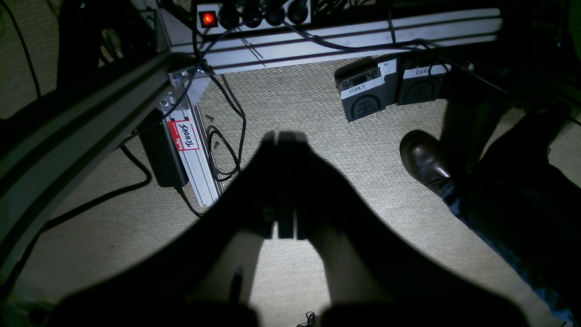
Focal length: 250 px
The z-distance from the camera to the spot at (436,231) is 109.3 cm.
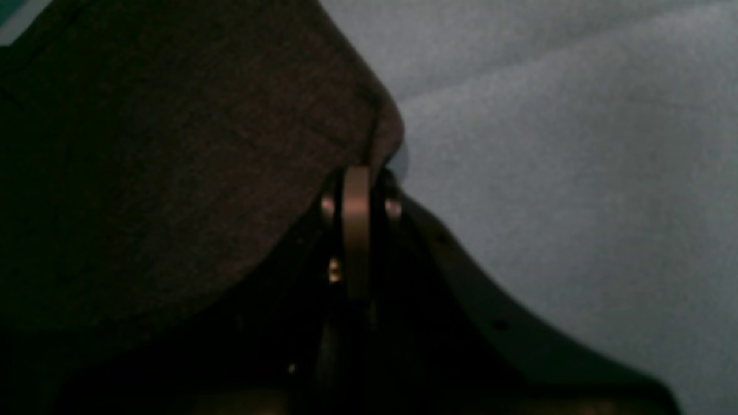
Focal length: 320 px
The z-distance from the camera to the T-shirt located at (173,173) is 13.2 cm.
